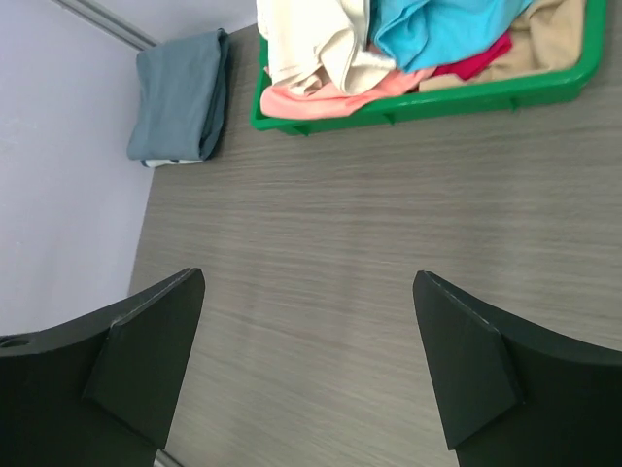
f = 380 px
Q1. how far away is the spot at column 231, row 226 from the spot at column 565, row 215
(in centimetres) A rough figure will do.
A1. About 42cm, straight-line.

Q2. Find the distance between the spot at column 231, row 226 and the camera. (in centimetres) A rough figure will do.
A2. About 57cm.

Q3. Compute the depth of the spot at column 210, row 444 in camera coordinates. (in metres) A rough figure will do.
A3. It's roughly 0.52m from the lens.

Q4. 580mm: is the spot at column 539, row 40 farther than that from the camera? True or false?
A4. False.

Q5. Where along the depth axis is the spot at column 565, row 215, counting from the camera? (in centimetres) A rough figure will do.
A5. It's roughly 32cm from the lens.

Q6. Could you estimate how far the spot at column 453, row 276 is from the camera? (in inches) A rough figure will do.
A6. About 14in.

